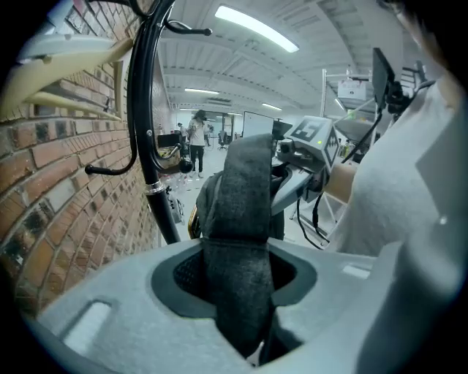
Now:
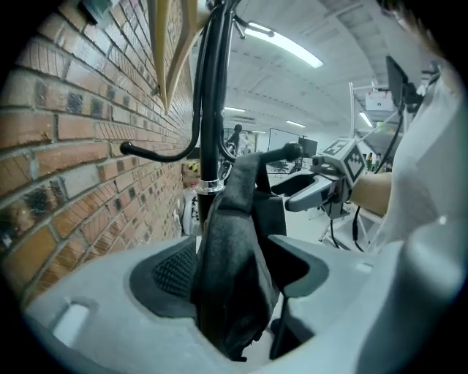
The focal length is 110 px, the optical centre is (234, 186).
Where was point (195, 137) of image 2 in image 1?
[135, 153]
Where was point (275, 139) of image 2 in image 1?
[249, 123]
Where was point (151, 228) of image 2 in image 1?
[127, 222]
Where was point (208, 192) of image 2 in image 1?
[153, 192]
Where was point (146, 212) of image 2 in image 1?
[120, 209]
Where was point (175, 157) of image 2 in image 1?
[123, 170]
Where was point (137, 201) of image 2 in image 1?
[109, 200]
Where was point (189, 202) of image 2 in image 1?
hidden
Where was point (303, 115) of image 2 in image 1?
[279, 98]
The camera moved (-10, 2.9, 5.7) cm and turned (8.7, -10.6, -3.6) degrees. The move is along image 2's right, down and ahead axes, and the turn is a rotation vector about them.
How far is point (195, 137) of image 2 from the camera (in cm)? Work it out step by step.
In image 1: (135, 153)
Lens distortion: too large to triangulate
Depth by eye ≈ 15.9 cm
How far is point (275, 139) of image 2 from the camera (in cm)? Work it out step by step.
In image 1: (249, 123)
Lens distortion: too large to triangulate
Depth by eye ≈ 293.4 cm
